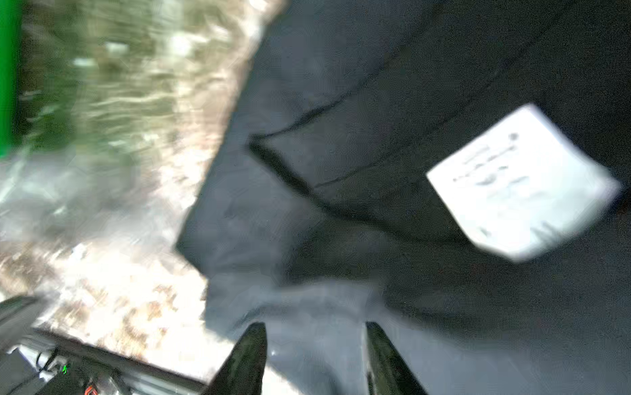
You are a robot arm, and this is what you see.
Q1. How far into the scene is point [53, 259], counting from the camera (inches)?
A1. 10.2 in.

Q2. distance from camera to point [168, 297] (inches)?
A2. 7.7 in.

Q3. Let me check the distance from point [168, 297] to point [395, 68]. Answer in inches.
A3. 9.1 in.

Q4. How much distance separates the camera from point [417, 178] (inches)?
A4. 3.4 in.

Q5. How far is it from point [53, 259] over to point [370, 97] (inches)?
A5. 15.1 in.

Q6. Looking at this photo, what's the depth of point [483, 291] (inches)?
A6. 3.8 in.

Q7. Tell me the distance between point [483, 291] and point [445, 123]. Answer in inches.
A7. 2.6 in.

